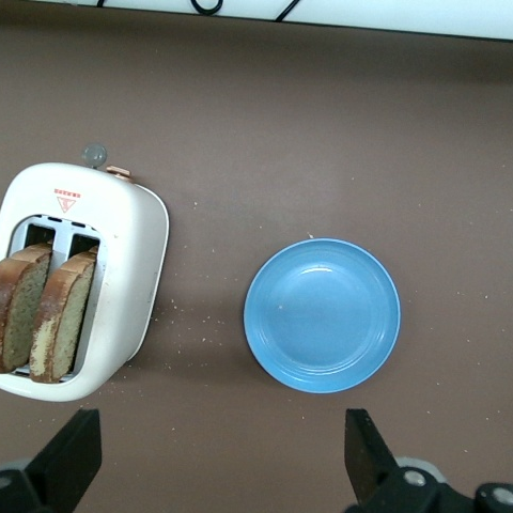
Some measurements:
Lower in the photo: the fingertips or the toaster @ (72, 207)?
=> In the photo, the fingertips appear lower than the toaster @ (72, 207).
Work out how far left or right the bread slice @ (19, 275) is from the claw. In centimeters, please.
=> It comes to 17.1 centimeters to the left.
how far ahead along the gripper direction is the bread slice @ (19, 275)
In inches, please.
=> 6.4 inches more.
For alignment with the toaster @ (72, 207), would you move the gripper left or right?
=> I'd say left.
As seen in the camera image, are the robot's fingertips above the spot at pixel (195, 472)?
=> Yes.
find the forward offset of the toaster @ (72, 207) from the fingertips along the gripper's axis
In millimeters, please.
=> Something like 215 millimeters.
